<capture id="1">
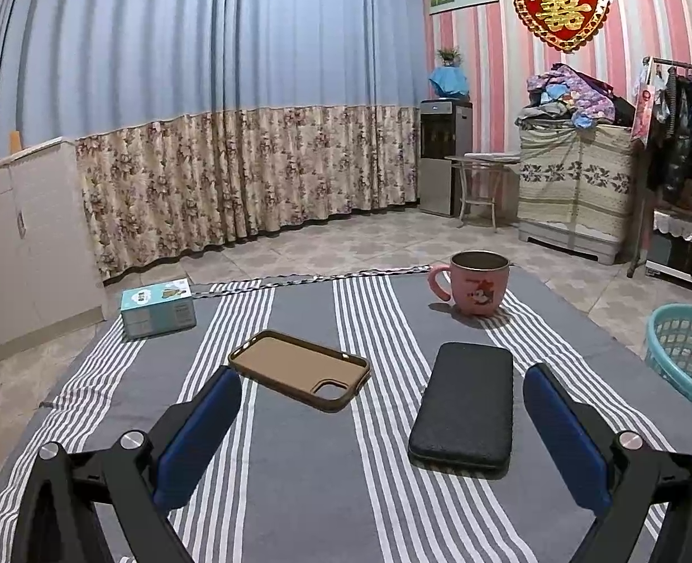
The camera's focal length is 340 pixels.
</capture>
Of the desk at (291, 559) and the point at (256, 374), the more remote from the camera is the point at (256, 374).
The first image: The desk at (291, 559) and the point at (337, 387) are 0.18 metres apart.
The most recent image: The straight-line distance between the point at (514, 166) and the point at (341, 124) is 1.42 metres.
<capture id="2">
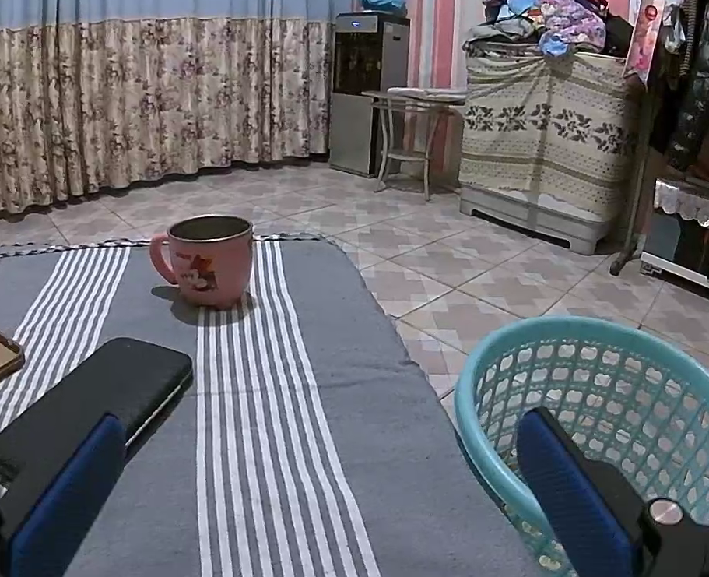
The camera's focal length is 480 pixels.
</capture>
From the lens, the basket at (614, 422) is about 0.41 metres away.
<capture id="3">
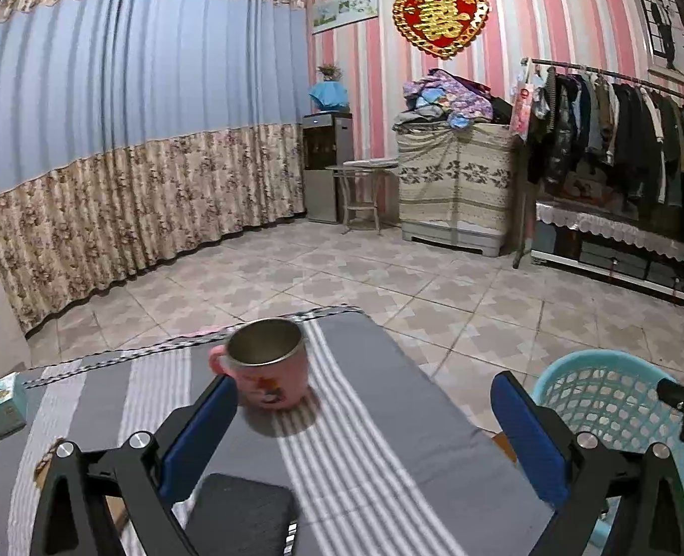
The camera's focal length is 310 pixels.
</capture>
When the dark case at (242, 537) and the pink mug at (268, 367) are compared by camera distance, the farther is the pink mug.
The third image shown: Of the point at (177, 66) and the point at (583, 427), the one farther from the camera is the point at (177, 66).
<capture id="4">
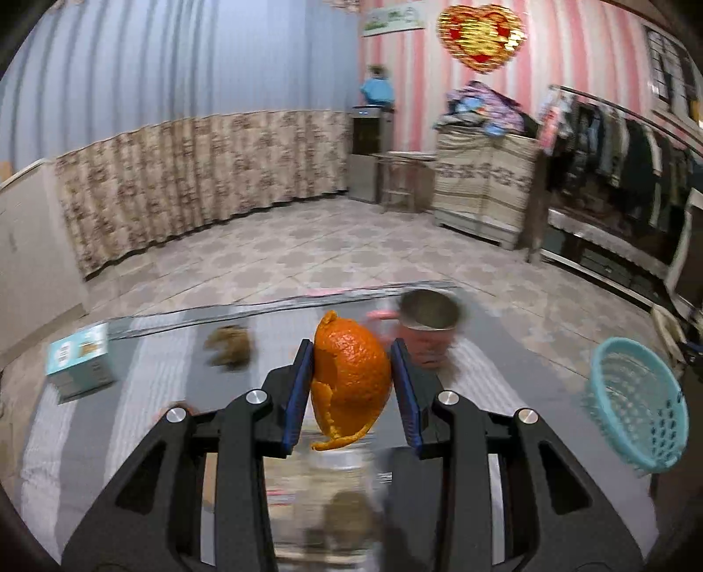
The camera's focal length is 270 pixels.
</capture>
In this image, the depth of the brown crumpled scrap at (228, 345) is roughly 0.27 metres.
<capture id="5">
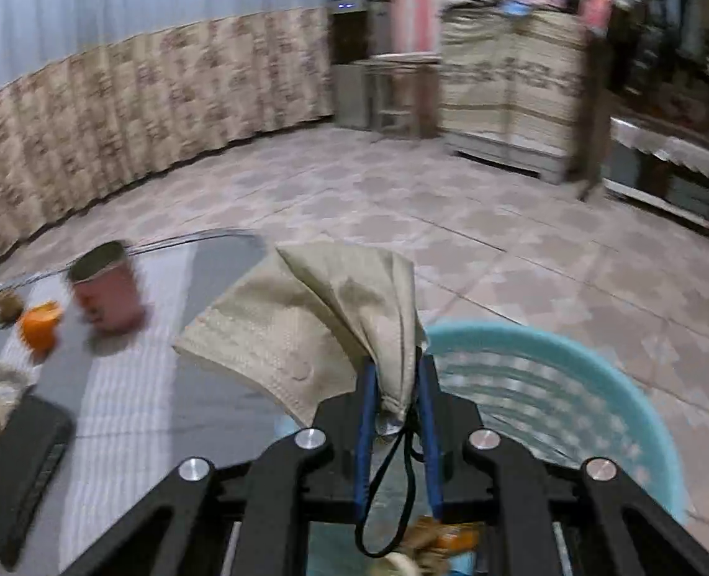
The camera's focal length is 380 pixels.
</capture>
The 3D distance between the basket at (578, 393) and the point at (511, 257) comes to 1.04 metres.
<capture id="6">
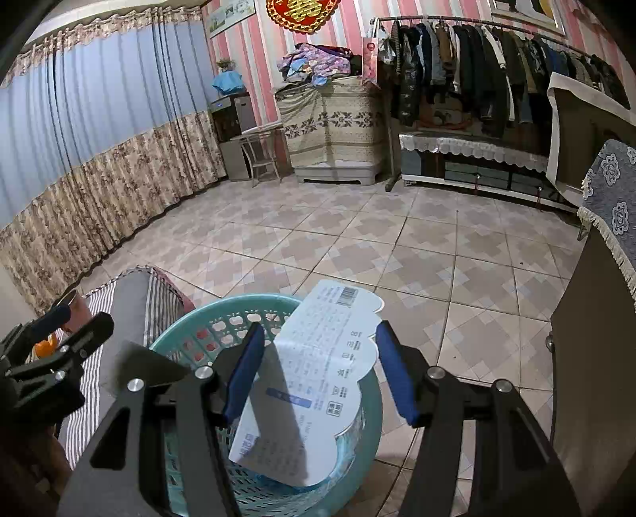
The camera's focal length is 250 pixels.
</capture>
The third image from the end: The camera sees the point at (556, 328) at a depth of 1.04 metres.
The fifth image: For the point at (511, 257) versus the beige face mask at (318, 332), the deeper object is the point at (511, 257).
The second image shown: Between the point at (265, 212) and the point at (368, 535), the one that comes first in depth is the point at (368, 535).
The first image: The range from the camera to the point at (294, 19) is 2.03 metres.
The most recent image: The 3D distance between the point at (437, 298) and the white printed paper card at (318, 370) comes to 0.86 metres.
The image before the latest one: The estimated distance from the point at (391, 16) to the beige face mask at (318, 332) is 2.88 metres.
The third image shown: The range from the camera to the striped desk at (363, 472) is 0.21 metres.
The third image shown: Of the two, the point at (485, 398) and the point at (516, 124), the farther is the point at (516, 124).
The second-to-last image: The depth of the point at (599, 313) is 0.94 metres.
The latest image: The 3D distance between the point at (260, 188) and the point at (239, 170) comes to 0.61 metres.
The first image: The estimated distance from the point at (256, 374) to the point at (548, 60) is 2.85 metres.
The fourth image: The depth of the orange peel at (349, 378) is 0.10 metres.
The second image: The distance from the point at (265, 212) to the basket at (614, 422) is 1.96 metres.
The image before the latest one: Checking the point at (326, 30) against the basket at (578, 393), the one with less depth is the basket at (578, 393).
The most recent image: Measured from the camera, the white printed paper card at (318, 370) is 0.11 metres away.
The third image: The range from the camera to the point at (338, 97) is 2.46 metres.
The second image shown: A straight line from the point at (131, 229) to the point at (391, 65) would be 1.80 metres long.
